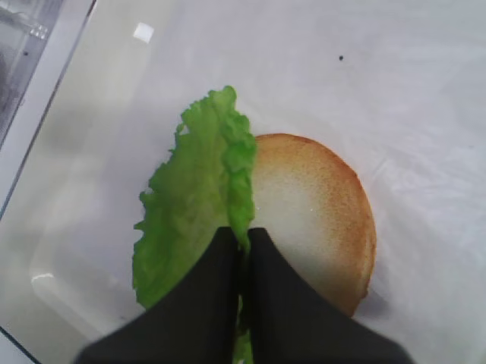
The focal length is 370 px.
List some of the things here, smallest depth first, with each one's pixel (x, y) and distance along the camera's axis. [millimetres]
toasted bread bun: [316, 210]; 156 mm
clear plastic container: [26, 26]; 239 mm

